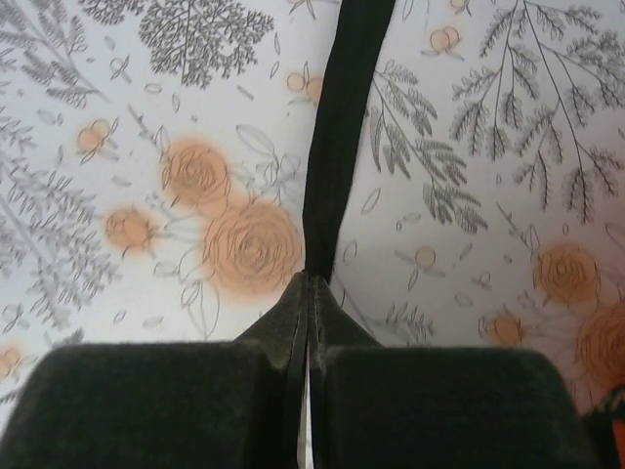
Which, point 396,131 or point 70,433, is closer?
point 70,433

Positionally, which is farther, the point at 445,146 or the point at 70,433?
the point at 445,146

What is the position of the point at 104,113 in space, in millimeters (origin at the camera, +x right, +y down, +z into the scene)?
(-96, -54, 174)

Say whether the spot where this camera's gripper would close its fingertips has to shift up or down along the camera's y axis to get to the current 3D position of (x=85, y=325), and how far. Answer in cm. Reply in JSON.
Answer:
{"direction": "down", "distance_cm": 2.3}

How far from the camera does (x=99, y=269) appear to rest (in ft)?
0.566

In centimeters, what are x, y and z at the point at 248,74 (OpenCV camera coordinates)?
(-3.0, -7.2, 17.5)

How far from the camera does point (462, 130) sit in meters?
0.174

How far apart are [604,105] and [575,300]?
0.091m

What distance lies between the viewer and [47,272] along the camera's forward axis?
172 millimetres

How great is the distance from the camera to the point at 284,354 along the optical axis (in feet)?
0.239

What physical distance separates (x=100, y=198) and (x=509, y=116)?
0.190 metres

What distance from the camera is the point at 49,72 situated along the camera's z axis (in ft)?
0.573

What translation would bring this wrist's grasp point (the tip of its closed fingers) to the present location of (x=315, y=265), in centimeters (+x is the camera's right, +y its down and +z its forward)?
(0.2, -0.5, 2.3)

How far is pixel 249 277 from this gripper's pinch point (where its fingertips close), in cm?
3.6

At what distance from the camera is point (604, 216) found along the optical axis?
0.173 meters

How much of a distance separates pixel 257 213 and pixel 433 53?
0.357 feet

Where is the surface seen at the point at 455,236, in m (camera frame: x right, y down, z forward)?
(0.064, 0.002, 0.173)

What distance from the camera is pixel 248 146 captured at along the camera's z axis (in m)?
0.174

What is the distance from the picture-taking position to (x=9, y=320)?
0.172m

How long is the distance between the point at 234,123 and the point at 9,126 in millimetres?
104

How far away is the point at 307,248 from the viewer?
17.3cm

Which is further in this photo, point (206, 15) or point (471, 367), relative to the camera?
point (206, 15)

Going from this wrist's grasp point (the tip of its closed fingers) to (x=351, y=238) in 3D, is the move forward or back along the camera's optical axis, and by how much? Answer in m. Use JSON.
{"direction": "forward", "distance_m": 0.024}

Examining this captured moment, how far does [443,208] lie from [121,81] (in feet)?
0.519

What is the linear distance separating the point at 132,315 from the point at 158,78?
10.8cm
